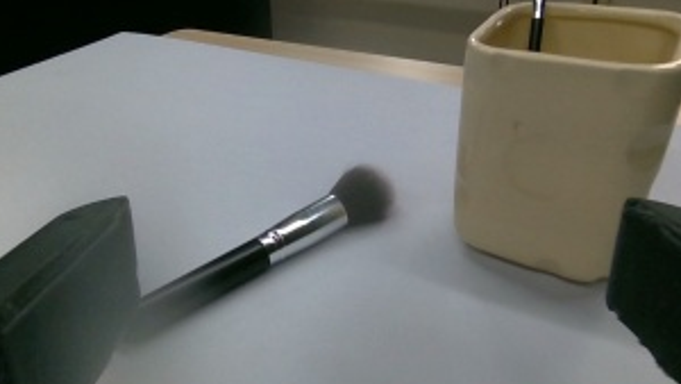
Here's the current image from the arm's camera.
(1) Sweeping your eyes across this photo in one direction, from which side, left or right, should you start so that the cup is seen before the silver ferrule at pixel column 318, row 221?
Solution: right
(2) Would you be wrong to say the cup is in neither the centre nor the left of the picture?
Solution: no
